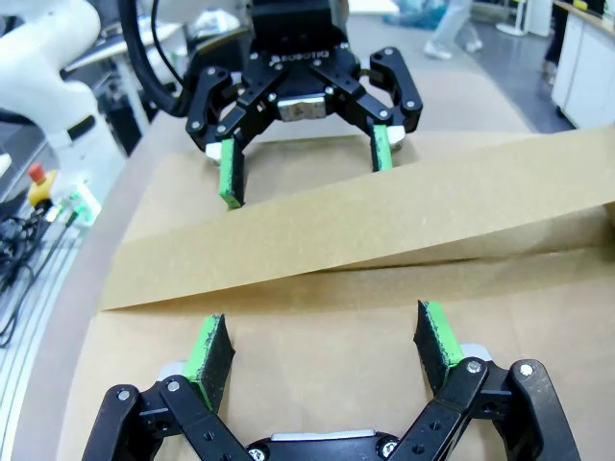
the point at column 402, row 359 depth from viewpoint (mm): 131
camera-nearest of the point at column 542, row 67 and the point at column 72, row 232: point at column 72, row 232
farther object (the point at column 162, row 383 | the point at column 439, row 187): point at column 439, row 187
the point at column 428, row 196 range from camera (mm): 151
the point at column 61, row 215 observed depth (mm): 530
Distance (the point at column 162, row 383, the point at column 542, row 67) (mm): 3741
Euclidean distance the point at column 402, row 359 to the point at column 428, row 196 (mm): 73
